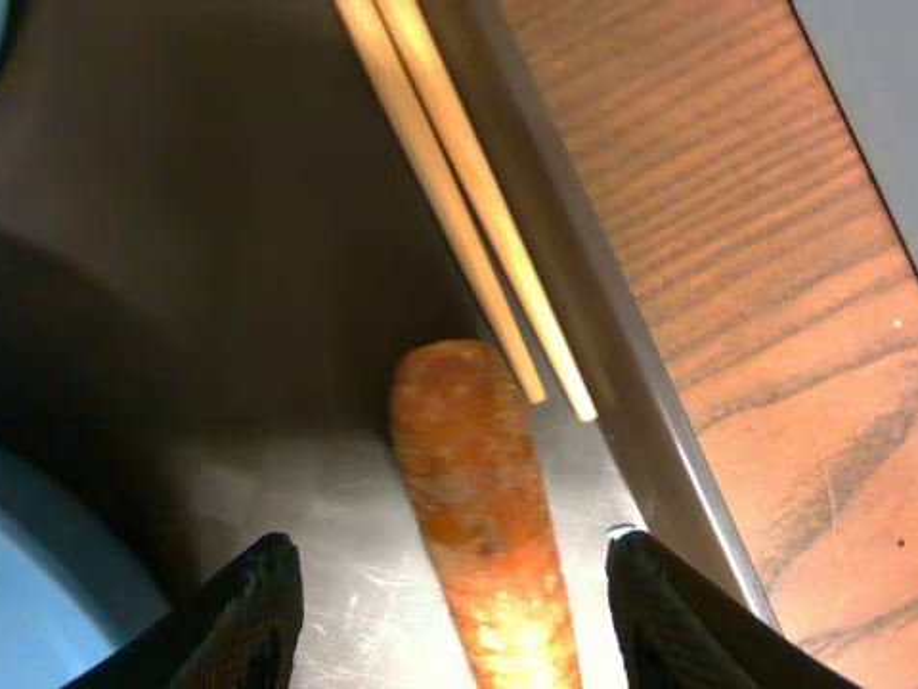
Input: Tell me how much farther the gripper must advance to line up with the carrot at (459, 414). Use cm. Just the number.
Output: 2.5
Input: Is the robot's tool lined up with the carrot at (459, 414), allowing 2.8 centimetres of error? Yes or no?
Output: yes
